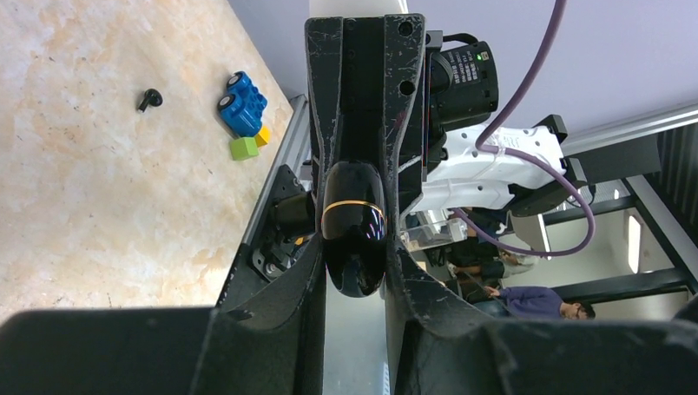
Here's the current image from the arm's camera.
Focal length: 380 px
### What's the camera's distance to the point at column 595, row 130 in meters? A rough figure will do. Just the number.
0.76

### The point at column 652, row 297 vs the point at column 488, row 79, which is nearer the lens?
point at column 488, row 79

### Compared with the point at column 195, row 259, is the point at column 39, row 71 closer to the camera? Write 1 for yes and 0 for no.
1

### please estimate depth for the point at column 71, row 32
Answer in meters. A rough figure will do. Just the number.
0.33

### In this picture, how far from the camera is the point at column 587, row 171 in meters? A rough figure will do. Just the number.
0.84

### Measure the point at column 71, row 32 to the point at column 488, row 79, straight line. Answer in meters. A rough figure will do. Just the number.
0.36

